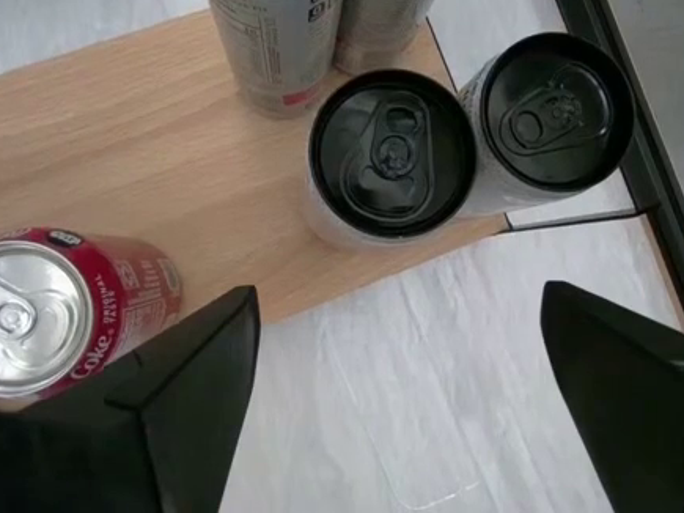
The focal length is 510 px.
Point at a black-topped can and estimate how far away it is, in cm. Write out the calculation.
Position in the image: (549, 104)
Edge pixels: (545, 33), (547, 202)
Apparent span = sqrt((547 - 545)^2 + (202 - 33)^2) = 169 px
True span: about 5.6 cm
Depth = focal length * true span / apparent span = 510 * 5.6 / 169 = 16.9 cm
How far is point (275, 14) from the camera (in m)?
0.18
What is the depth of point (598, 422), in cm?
8.7
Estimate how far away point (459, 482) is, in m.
0.35
